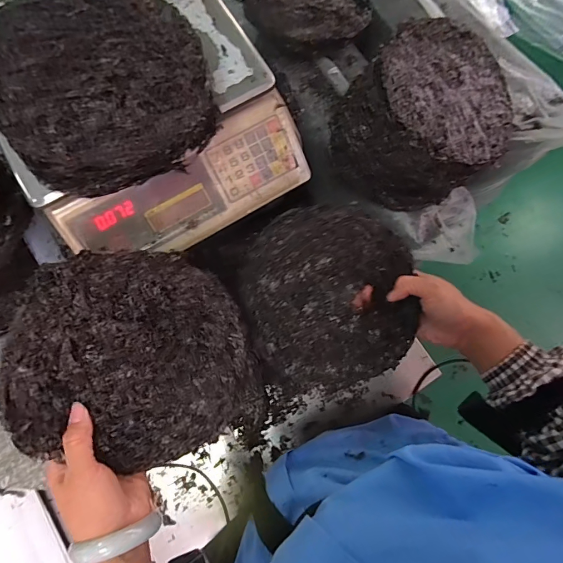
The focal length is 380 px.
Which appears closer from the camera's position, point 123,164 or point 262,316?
point 123,164

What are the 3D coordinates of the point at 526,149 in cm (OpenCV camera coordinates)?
(35.9, -19.4, 55.4)

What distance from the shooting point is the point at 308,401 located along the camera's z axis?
654 mm

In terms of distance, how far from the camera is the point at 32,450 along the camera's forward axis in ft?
1.012

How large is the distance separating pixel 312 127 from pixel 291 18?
0.156 meters

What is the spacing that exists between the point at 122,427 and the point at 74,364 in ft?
0.229

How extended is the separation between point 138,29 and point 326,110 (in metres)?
0.302

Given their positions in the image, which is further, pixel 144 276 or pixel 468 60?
pixel 468 60

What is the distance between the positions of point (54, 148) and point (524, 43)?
1980 mm

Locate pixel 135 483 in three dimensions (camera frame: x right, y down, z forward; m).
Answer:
(-0.131, 0.182, 0.342)

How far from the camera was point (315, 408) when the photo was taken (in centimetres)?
65.3

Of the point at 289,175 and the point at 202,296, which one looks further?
the point at 289,175

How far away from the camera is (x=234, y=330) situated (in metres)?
0.379

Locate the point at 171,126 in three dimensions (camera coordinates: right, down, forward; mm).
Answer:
(-108, -152, 375)

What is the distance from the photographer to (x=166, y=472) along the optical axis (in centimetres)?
62.6

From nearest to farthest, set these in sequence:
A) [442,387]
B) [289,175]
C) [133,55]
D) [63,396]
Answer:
[63,396] < [133,55] < [289,175] < [442,387]

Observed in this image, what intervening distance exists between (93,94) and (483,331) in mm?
451

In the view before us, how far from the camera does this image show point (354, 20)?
0.583m

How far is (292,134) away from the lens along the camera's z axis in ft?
1.697

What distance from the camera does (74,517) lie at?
0.309m

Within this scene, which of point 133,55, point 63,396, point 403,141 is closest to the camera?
point 63,396

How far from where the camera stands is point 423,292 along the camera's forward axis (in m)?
0.398

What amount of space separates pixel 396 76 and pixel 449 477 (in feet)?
1.450
